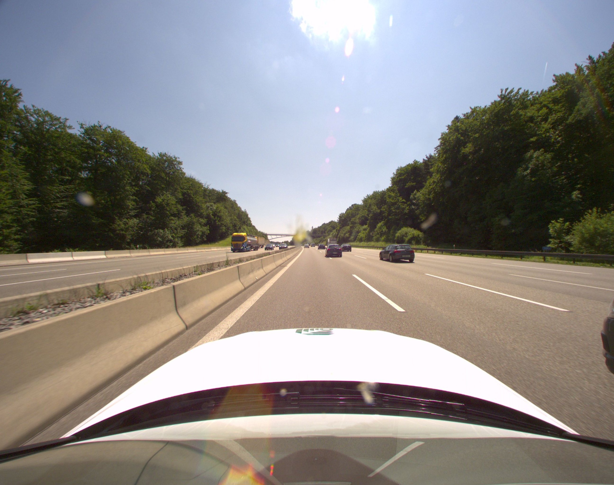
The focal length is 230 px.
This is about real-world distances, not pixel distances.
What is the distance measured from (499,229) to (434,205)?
23499 millimetres

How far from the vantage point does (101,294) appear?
4.33 meters

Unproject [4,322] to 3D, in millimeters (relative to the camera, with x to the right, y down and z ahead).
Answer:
(-3722, 979, 2789)

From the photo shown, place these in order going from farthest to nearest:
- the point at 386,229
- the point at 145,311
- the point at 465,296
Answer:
the point at 386,229
the point at 465,296
the point at 145,311

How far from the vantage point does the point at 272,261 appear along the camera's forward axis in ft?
46.0

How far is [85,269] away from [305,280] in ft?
22.8

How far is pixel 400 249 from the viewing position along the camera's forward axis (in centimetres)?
1697

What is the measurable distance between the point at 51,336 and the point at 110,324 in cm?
63

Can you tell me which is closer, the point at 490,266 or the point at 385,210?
the point at 490,266

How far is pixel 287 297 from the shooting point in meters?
6.59

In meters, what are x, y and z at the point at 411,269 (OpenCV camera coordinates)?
(5.63, 1.58, 12.96)

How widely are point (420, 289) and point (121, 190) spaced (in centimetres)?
6561

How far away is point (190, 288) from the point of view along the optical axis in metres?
4.64

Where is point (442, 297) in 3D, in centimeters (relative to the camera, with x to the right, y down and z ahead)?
(357, 153, 626)

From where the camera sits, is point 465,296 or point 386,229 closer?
point 465,296

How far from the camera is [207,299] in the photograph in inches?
204

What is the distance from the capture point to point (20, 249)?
205 inches

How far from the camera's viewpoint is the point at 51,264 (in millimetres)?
5802

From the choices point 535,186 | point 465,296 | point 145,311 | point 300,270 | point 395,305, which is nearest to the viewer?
point 145,311

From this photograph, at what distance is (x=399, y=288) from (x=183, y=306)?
6.25 meters

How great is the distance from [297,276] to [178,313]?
6.61 m

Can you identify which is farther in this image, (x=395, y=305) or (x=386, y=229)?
(x=386, y=229)

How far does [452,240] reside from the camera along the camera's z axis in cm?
5193
